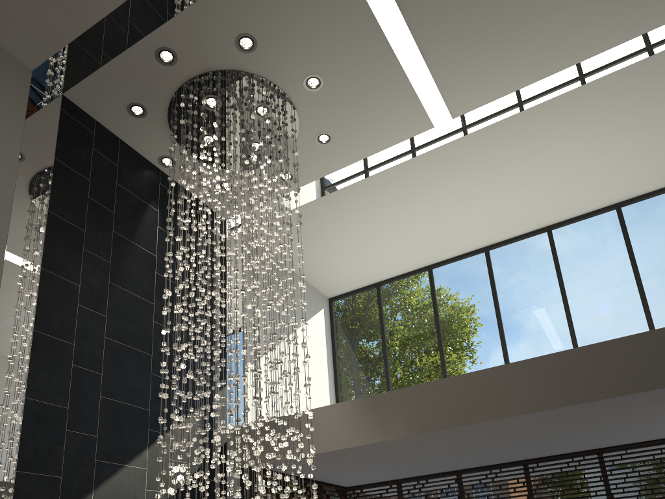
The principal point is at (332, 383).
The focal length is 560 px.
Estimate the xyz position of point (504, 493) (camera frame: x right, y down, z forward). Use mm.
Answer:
(2164, 1372, 7028)

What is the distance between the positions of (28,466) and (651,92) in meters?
6.66

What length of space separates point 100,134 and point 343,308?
453 cm

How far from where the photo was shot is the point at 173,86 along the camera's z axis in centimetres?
519

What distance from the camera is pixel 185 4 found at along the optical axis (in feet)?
14.7

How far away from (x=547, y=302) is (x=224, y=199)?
438 centimetres

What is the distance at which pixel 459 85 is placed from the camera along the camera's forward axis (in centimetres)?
539

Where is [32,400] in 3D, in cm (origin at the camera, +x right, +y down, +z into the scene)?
(-228, 13, 426)

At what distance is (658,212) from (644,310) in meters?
1.34

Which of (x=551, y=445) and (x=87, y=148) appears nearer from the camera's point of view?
(x=87, y=148)

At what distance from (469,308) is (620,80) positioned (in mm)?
3284

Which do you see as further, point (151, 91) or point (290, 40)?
point (151, 91)

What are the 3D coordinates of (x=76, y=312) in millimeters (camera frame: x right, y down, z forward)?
(-2190, -610, 4798)

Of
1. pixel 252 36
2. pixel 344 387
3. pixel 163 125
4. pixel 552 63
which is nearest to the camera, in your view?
pixel 252 36

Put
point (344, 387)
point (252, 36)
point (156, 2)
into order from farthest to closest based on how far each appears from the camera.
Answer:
1. point (344, 387)
2. point (252, 36)
3. point (156, 2)

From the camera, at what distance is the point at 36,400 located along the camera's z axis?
4287 mm

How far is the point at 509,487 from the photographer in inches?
276

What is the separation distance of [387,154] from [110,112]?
2.87 metres

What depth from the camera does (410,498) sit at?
7713 millimetres

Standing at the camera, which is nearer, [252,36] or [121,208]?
[252,36]

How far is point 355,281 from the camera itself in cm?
882

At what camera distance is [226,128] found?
224 inches

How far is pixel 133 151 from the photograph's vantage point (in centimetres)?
588
